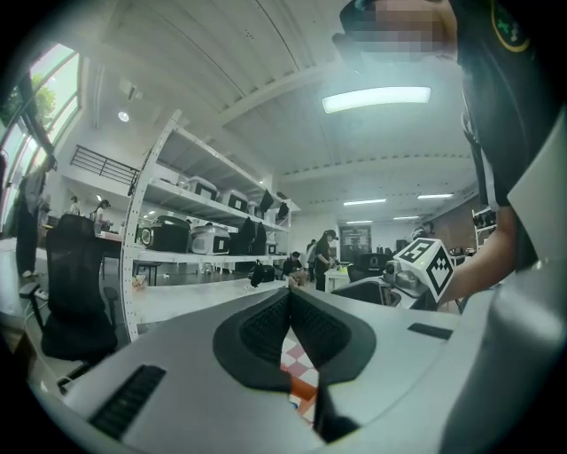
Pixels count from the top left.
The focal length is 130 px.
camera to the spot at <225, 113> longer than camera to the spot at <325, 217>? (yes/no) no
Estimate how far from the lens the spot at <346, 254> is. about 6.17 m
Of the spot at <397, 198> and the spot at <193, 167>, is the latter farther from the camera? (yes/no) no
